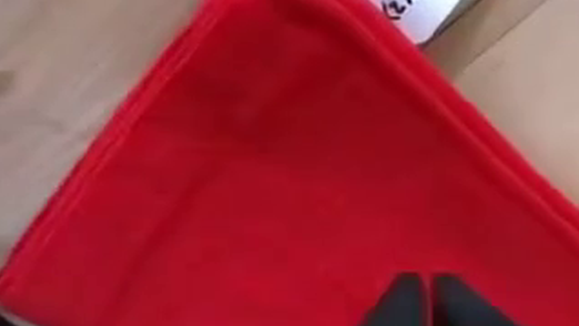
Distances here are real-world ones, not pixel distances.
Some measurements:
Question: How far off is pixel (290,305) from pixel (539,168)?
Answer: 7.9 centimeters

Question: At what distance from the camera does pixel (548,2) appear?
Answer: 14.1 centimeters

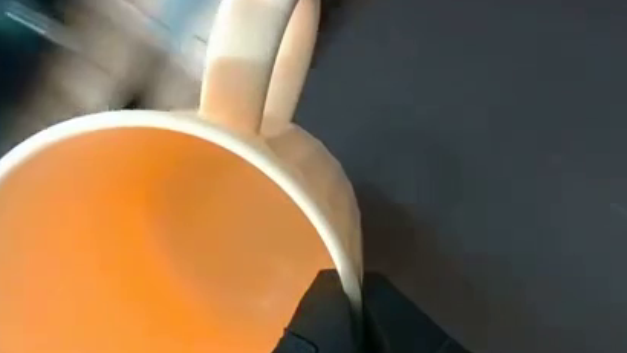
Question: How far off is pixel (187,295) from pixel (435,307)?
Answer: 10.2 centimeters

Question: At what distance from the camera does the orange mug at (133,262) appear?
Answer: 13.5 centimeters

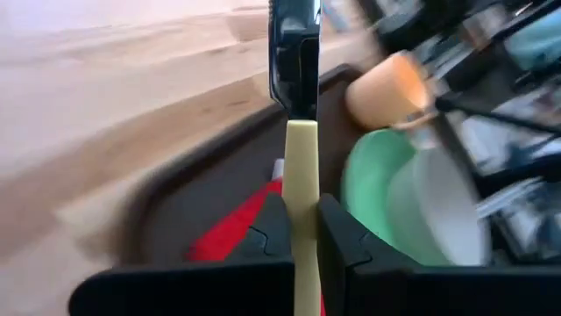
Question: How far off is the pale-handled knife at (298,96) from pixel (309,82)?
Answer: 0.7 centimeters

Question: At what distance from the camera does the pale-handled knife at (298,96) appear?
Answer: 10.6 centimeters

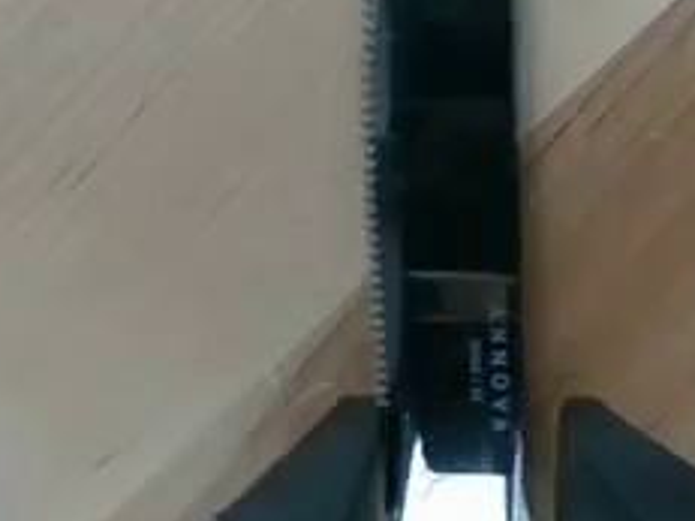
Question: How far off is the serrated steel table knife at (446,124) from pixel (651,100)?
Answer: 1.7 centimeters

Question: At what distance from the camera does the serrated steel table knife at (446,124) appear?
Answer: 7.9 centimeters

